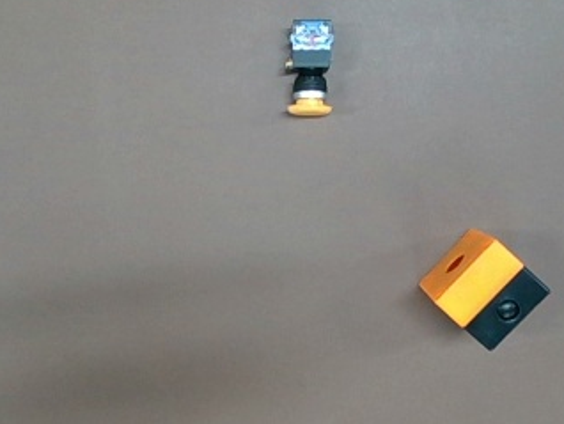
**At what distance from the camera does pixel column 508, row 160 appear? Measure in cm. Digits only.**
62.3

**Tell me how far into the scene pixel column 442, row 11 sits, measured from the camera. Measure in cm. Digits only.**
60.9

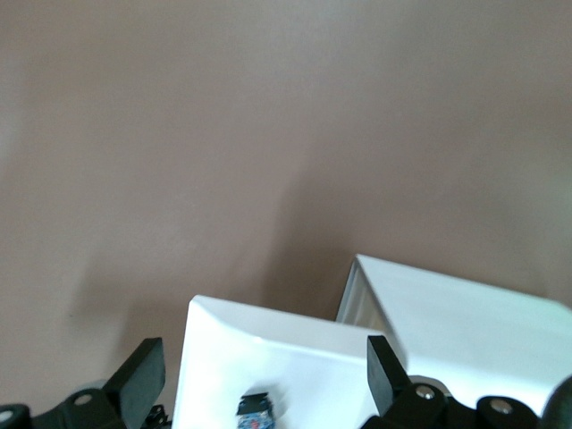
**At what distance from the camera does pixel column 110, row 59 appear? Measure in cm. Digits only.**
49.5

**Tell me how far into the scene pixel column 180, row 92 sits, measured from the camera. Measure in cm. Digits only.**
50.5

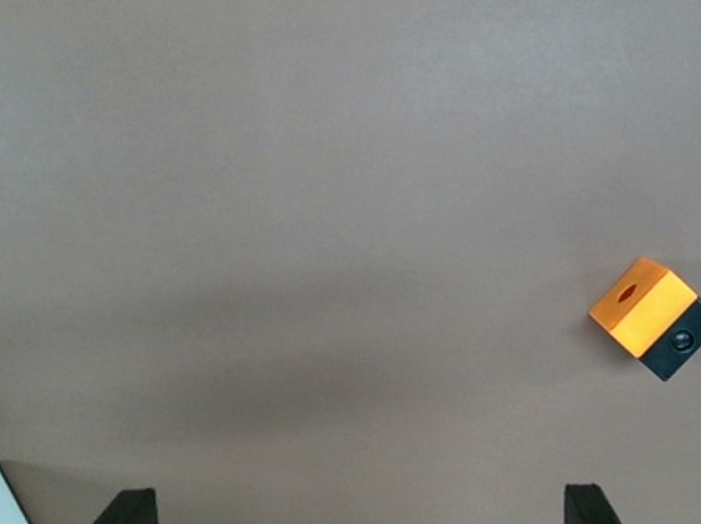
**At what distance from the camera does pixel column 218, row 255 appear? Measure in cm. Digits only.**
64.2

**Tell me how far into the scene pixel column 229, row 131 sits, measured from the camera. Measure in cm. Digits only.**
62.3

